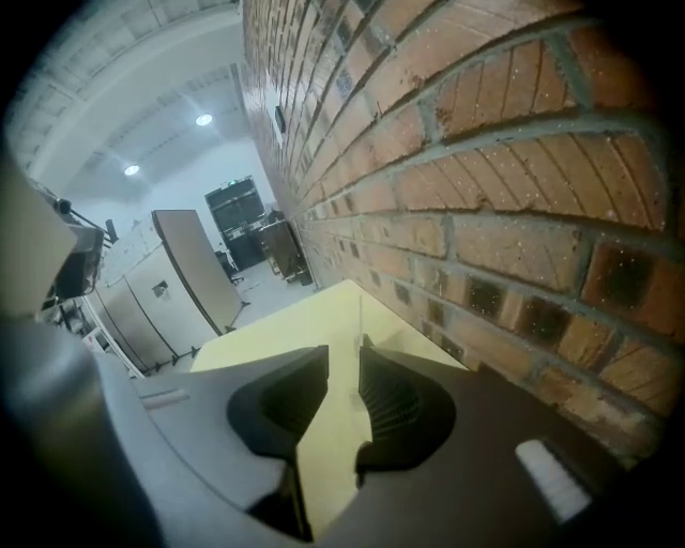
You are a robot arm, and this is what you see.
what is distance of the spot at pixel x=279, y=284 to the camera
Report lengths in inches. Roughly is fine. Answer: about 121 in
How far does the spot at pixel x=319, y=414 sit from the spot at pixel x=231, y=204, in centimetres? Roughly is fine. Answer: about 617 cm
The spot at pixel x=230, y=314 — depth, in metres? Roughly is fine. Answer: about 2.17 m
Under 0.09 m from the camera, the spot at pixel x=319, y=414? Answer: nope
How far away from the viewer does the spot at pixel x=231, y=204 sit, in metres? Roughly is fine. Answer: about 4.61 m
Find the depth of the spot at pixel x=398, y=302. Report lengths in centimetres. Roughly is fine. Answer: about 32 cm
